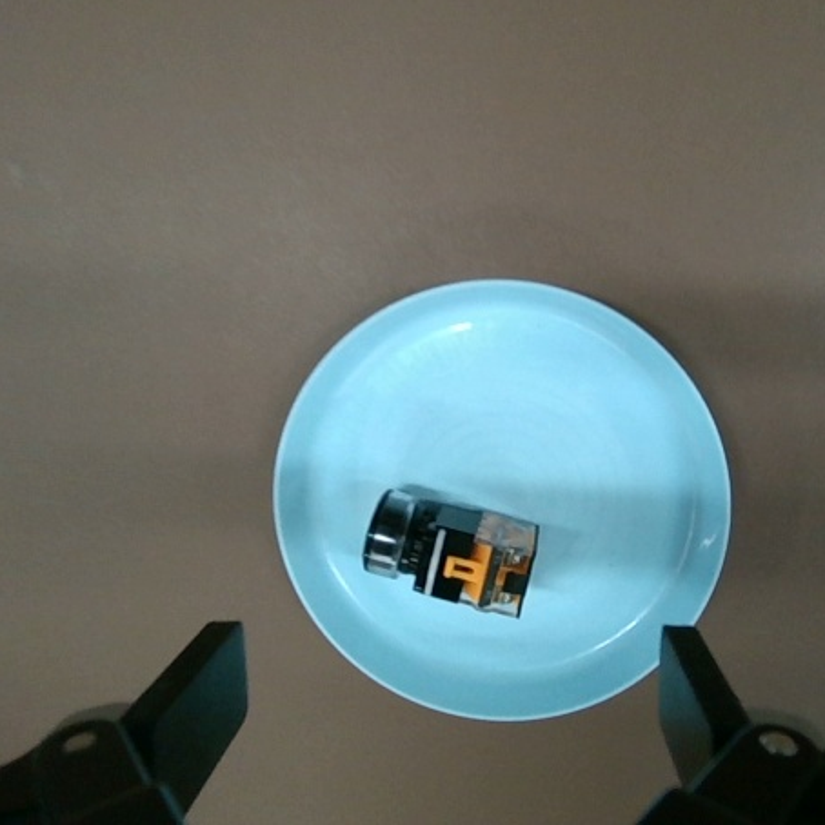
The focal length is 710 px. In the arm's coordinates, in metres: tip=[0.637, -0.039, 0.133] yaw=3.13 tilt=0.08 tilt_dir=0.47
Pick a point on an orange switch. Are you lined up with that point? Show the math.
Orange switch: pixel (457, 566)
Where the gripper would land: (494, 503)
Offset right in the image ≈ -0.013 m
Offset up in the image ≈ -0.016 m
Image right, in the arm's axes = (cos(yaw), sin(yaw)) = (cos(3.13), sin(3.13)) = (-1.000, 0.012)
Image up, in the arm's axes = (-sin(yaw), cos(yaw)) = (-0.012, -1.000)
Move = offset right × image right + offset up × image up = -0.013 × (-1.000, 0.012) + (-0.016) × (-0.012, -1.000) = (0.013, 0.016) m
New position = tip + move = (0.637, -0.039) + (0.013, 0.016) = (0.650, -0.023) m
Distance to move = √(0.013² + 0.016²) = 0.021 m
Lined up (within 0.02 m)? 0.021 ≥ 0.02, so no
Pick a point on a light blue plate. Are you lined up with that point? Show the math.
Light blue plate: pixel (500, 500)
Where the gripper would land: (494, 503)
Offset right in the image ≈ 0.002 m
Offset up in the image ≈ 0.001 m
Image right, in the arm's axes = (cos(yaw), sin(yaw)) = (cos(3.13), sin(3.13)) = (-1.000, 0.012)
Image up, in the arm's axes = (-sin(yaw), cos(yaw)) = (-0.012, -1.000)
Move = offset right × image right + offset up × image up = 0.002 × (-1.000, 0.012) + 0.001 × (-0.012, -1.000) = (-0.002, -0.001) m
New position = tip + move = (0.637, -0.039) + (-0.002, -0.001) = (0.635, -0.040) m
Distance to move = √((-0.002)² + (-0.001)²) = 0.002 m
Lined up (within 0.02 m)? 0.002 < 0.02, so yes
